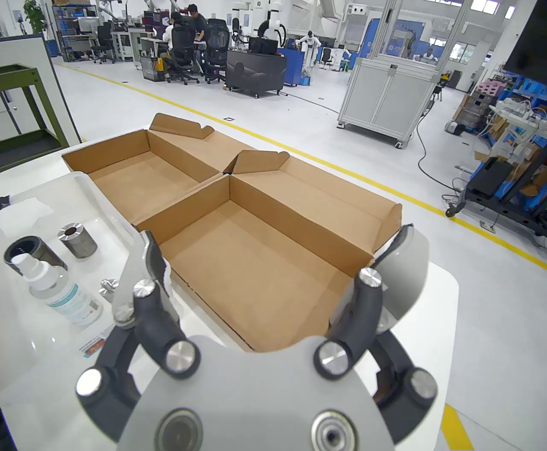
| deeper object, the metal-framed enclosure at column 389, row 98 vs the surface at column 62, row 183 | The metal-framed enclosure at column 389, row 98. |
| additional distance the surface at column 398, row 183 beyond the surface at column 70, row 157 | 4.8 ft. |
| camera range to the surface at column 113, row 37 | 14.8 ft. |
